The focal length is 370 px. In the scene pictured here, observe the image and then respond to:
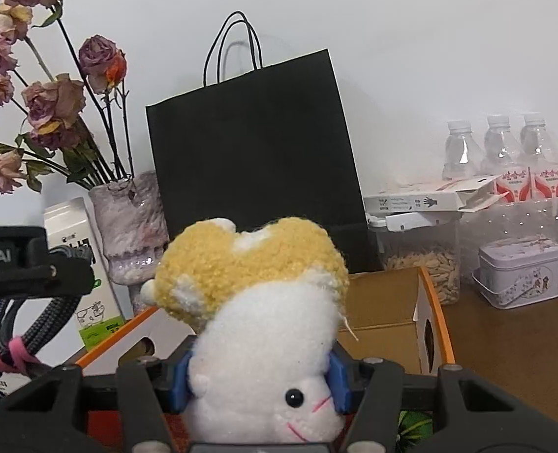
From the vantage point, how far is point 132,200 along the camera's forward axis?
0.465 metres

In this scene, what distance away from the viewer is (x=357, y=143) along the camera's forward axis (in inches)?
19.93

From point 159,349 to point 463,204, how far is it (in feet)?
1.277

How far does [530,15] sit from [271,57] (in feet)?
1.386

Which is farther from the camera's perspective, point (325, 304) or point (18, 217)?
point (18, 217)

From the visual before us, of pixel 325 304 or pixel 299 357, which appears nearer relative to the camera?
pixel 299 357

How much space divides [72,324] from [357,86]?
740 millimetres

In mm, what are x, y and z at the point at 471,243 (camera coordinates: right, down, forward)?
(260, 18, 445)

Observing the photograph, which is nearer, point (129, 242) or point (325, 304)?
point (325, 304)

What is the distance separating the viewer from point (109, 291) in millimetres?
488

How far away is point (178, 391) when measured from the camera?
0.094 m

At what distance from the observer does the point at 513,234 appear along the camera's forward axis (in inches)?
17.10

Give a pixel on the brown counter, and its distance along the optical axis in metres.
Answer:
[555,355], 0.256 metres

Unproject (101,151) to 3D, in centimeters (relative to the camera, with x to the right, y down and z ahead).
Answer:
(-29.3, -13.1, 55.2)

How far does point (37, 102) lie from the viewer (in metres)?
0.352

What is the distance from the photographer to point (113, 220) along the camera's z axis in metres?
0.467

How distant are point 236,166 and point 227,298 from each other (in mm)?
308

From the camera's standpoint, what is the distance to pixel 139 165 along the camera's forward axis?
1.932 feet
